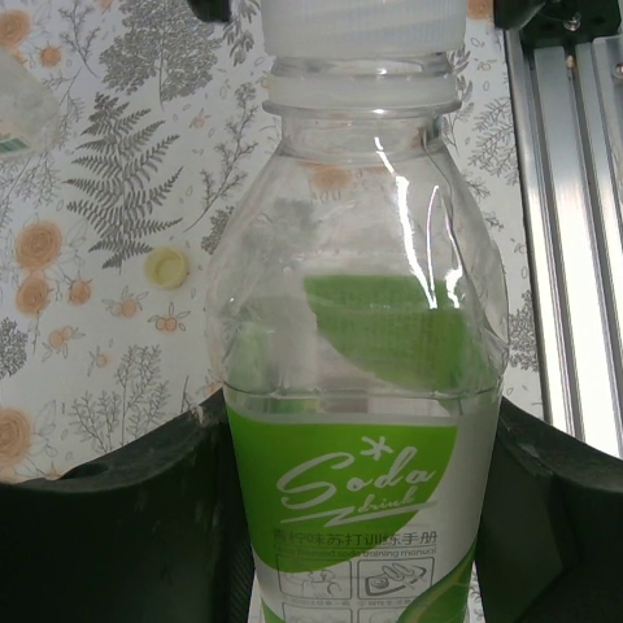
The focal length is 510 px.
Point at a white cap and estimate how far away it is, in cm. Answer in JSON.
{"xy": [357, 24], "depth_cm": 6.8}
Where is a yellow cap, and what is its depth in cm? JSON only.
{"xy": [166, 269], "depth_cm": 37.9}
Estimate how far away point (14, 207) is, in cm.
40.9
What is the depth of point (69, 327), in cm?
37.9
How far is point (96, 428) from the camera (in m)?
0.36
